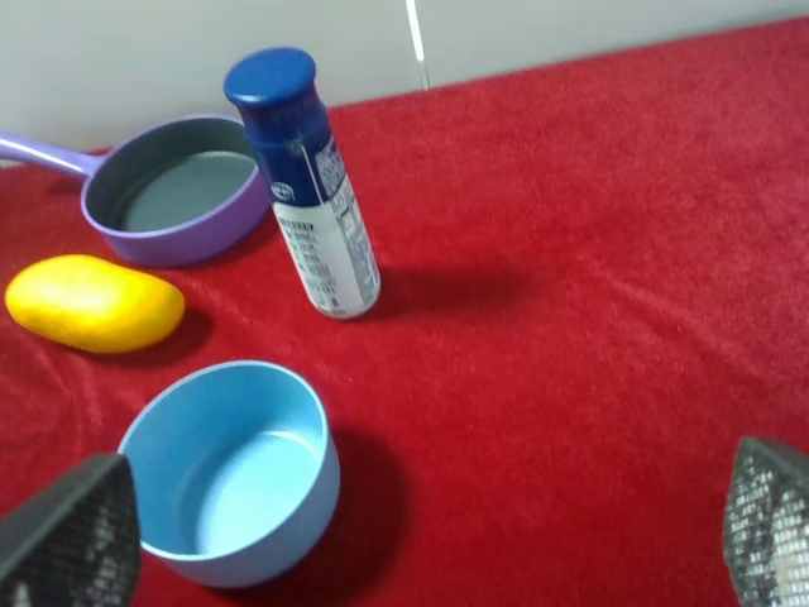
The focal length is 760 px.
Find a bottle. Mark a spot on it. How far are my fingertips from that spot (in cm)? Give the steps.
Where the fingertips would meet: at (431, 503), depth ≈ 12.0 cm
Bottle: at (271, 89), depth ≈ 38.7 cm
Ahead = object depth - fingertip depth = 38.7 - 12.0 = 26.7 cm
Right of the fingertips ≈ -7.1 cm
Down from the fingertips ≈ -14.1 cm
Distance = √(ahead² + right² + down²) = √(26.7² + (-7.1)² + (-14.1)²) = 31.0 cm
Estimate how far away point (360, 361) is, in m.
0.486
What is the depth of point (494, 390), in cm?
45.2
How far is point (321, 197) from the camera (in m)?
0.435
